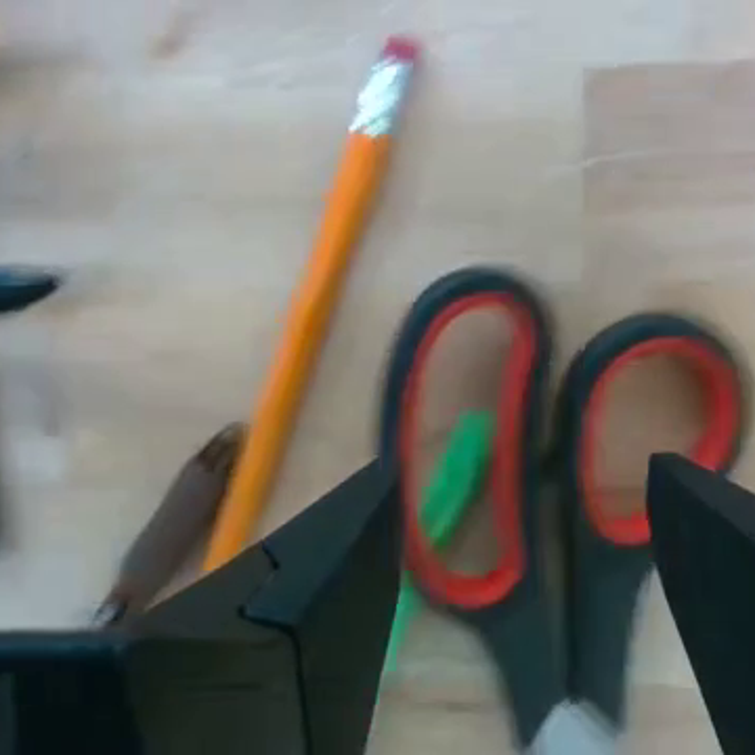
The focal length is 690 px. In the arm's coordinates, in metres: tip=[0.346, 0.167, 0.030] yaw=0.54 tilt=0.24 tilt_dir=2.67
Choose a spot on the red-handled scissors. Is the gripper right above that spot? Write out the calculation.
Red-handled scissors: pixel (579, 466)
Going straight down, the gripper lands at: (549, 435)
Gap right in the image ≈ 0.006 m
Gap up in the image ≈ -0.007 m
Image right, in the arm's axes = (cos(yaw), sin(yaw)) = (cos(0.54), sin(0.54)) = (0.858, 0.514)
Image up, in the arm's axes = (-sin(yaw), cos(yaw)) = (-0.514, 0.858)
Move = gap right × image right + gap up × image up = 0.006 × (0.858, 0.514) + (-0.007) × (-0.514, 0.858) = (0.009, -0.003) m
Target = tip + move = (0.346, 0.167) + (0.009, -0.003) = (0.355, 0.164) m
Length of the move = √(0.009² + (-0.003)²) = 0.009 m
Lined up (within 0.02 m)? 0.009 < 0.02, so yes
